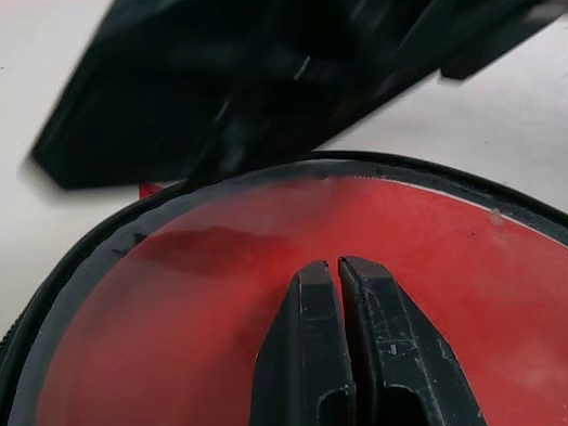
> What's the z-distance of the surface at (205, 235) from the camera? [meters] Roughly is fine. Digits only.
0.12
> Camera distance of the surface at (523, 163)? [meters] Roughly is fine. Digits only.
0.19
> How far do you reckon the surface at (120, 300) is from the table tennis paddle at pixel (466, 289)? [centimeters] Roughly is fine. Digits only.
9
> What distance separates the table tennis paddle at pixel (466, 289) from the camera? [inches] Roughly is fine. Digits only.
4
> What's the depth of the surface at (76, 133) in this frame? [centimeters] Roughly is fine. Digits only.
7
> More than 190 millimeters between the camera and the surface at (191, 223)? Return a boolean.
False
